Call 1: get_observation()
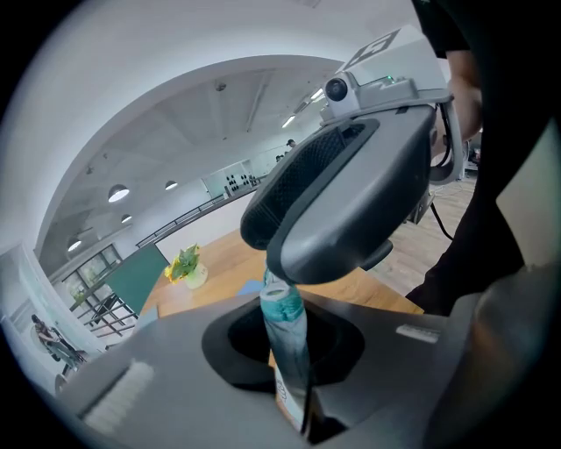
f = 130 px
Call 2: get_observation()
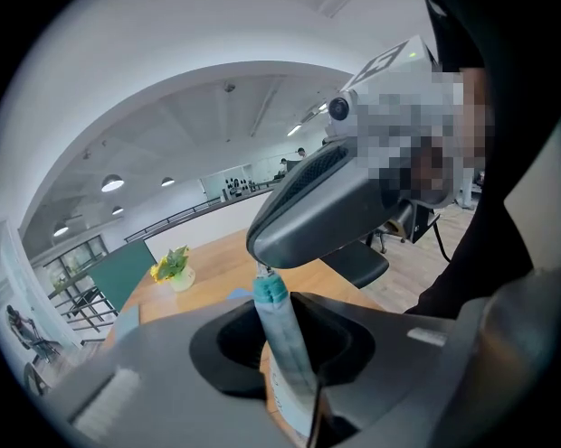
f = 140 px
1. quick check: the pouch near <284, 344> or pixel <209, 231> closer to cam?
The pouch near <284, 344>
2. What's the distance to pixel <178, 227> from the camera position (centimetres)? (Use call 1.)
81.5 cm
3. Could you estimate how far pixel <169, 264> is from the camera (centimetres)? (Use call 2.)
39.5 cm
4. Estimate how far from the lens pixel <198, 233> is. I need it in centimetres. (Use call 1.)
87.3 cm
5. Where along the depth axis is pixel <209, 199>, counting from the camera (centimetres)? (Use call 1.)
486.2 cm
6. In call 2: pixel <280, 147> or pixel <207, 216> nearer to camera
Pixel <207, 216>
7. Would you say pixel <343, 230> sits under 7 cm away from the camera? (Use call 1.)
Yes
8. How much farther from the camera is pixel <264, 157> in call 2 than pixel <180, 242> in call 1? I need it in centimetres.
426.3 cm
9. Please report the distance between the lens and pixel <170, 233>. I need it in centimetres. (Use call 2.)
77.9 cm
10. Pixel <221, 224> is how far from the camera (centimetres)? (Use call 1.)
91.8 cm
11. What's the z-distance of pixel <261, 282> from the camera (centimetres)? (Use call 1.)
40.4 cm
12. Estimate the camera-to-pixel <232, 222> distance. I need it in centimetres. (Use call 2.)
91.8 cm
